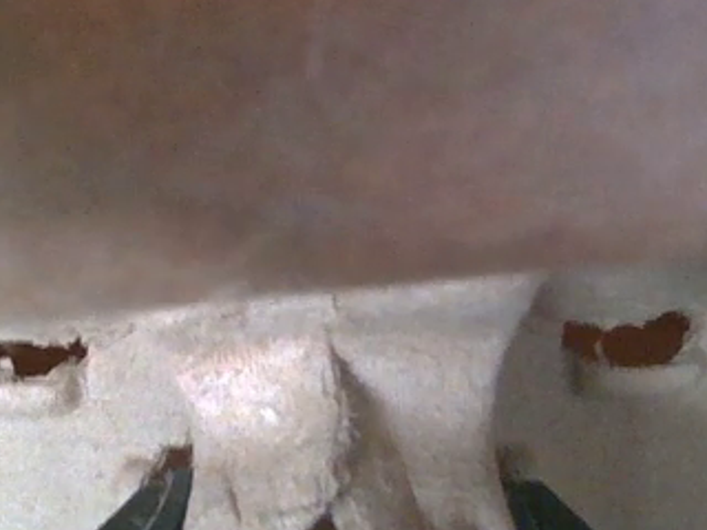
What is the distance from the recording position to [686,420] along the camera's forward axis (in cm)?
12.4

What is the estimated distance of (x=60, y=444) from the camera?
0.381 ft

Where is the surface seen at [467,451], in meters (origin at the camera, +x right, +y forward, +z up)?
(0.010, 0.077, -0.016)

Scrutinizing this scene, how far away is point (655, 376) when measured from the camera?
12.2cm

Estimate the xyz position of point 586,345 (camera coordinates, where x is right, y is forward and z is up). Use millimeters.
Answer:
(32, 121, -11)

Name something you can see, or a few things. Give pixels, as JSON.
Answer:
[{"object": "pale pulp tray", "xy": [350, 414]}]

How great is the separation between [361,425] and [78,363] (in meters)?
0.054

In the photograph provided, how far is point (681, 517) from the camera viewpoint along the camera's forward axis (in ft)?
0.419

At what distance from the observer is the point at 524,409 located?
12.1cm

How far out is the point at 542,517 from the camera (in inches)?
3.28

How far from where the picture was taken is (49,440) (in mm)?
116

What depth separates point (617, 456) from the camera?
123 millimetres
